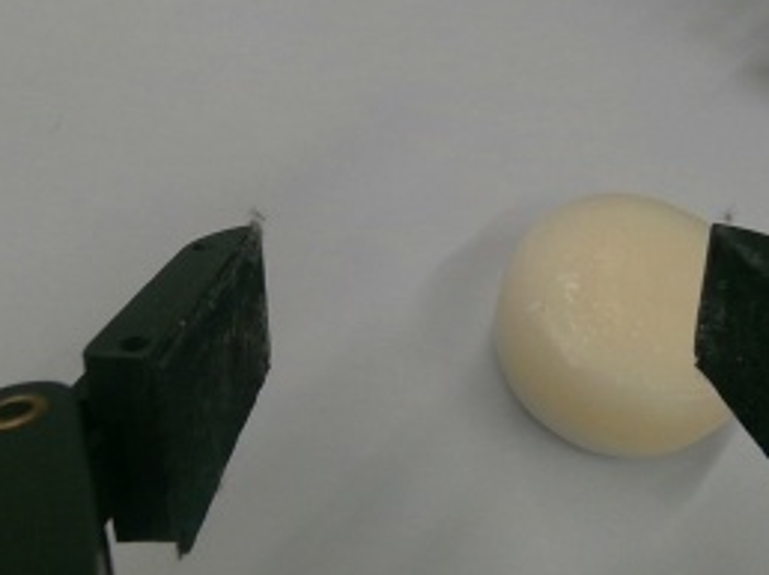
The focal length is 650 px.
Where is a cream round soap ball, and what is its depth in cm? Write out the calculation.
Location: (606, 272)
Opposite edges: (592, 197), (621, 454)
Span in the image = √((621 − 592)² + (454 − 197)²) = 259 px
Physical span ≈ 6.4 cm
Distance = focal length × physical span / span in the image = 650 × 6.4 / 259 = 16.1 cm
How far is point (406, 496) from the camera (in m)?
0.156
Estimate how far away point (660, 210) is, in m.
0.167
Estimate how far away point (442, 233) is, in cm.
20.4
